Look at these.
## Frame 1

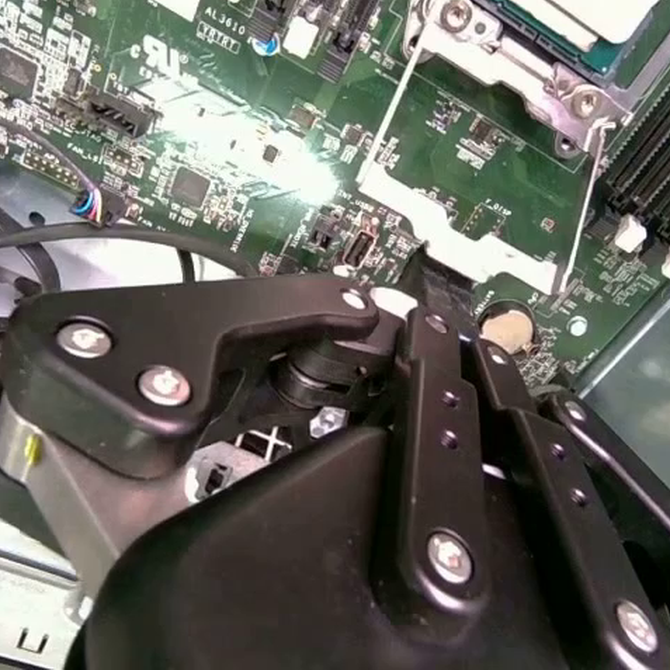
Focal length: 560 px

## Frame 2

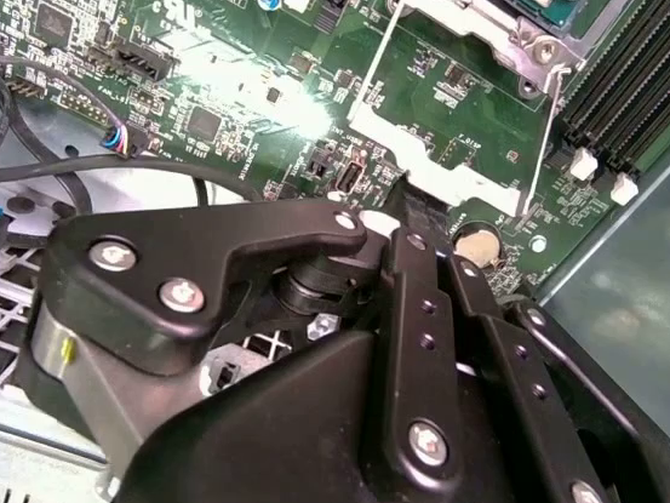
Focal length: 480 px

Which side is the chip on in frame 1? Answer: left
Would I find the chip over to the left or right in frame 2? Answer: left
